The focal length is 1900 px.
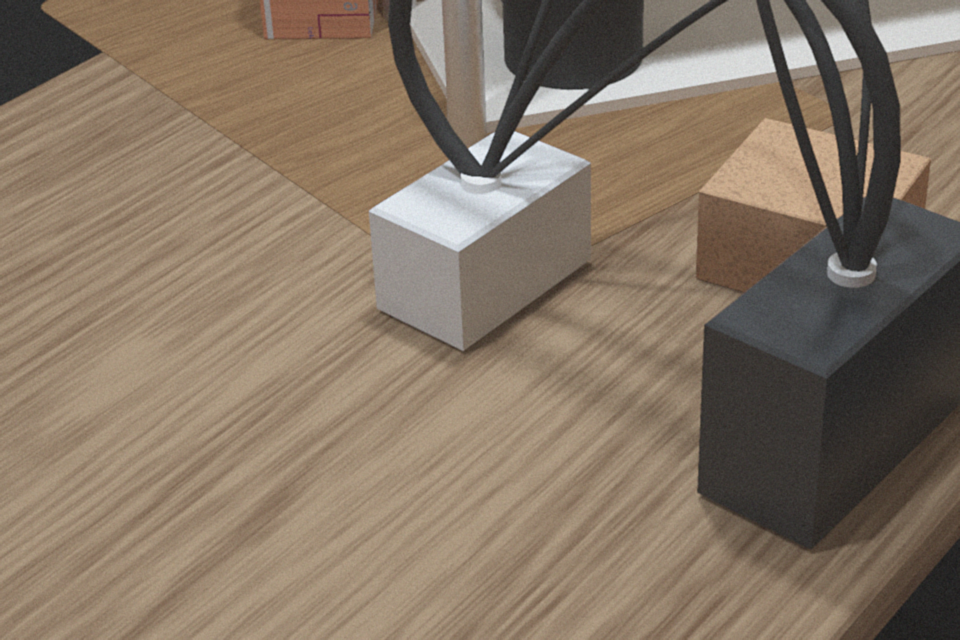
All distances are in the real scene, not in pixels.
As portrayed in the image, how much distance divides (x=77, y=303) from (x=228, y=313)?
7.5 centimetres

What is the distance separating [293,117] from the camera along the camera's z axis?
1.051m

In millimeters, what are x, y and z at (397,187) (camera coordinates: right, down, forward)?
(-43, -69, 987)

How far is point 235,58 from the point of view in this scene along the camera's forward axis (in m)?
1.110

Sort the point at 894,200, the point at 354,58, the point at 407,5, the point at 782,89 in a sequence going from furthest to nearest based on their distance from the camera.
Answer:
the point at 354,58, the point at 407,5, the point at 894,200, the point at 782,89

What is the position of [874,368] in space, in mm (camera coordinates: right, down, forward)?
(153, 19, 733)

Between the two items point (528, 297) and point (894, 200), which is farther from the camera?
point (528, 297)

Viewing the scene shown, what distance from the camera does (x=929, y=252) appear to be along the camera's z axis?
30.03 inches

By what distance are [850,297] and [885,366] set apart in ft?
0.100

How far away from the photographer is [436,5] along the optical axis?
1.140 meters

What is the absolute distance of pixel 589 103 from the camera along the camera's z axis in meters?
1.037

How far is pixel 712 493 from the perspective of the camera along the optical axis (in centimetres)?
77.6

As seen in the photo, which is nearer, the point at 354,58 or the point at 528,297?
the point at 528,297

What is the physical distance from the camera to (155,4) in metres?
1.171

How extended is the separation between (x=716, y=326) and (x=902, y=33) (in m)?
0.426

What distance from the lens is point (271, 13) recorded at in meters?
1.117

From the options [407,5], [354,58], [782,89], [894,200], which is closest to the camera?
[782,89]

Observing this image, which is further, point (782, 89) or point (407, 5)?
point (407, 5)

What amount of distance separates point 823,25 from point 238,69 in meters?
0.340

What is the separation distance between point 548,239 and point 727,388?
0.174m

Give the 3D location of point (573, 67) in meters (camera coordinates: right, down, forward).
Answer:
(0.051, -0.139, 1.042)

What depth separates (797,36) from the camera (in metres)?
1.092

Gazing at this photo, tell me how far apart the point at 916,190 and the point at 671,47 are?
23.8 cm
